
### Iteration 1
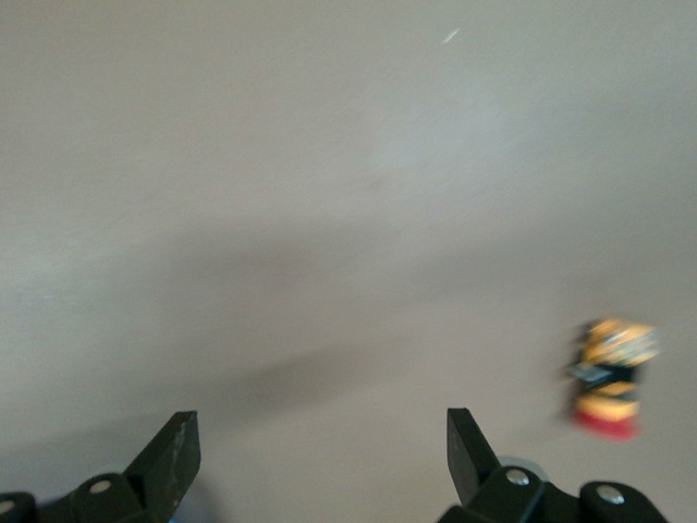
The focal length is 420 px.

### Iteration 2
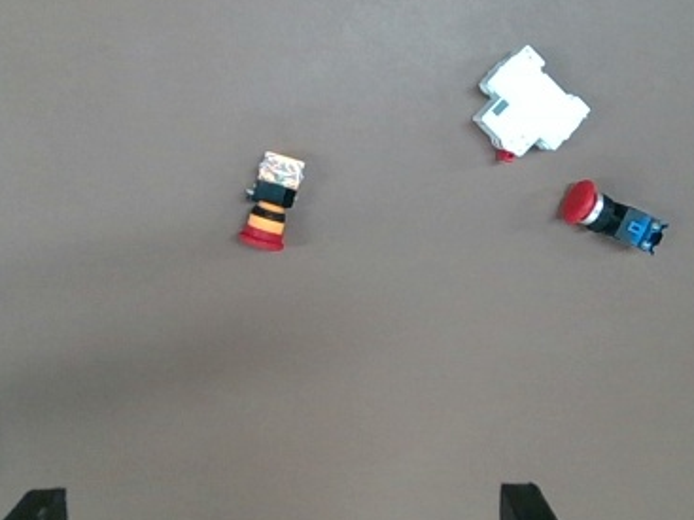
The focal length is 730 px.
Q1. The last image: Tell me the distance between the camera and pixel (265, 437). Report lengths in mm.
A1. 651

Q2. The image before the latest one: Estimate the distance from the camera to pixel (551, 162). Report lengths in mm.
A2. 288

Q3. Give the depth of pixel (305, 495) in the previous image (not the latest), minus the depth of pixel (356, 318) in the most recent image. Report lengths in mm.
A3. -323

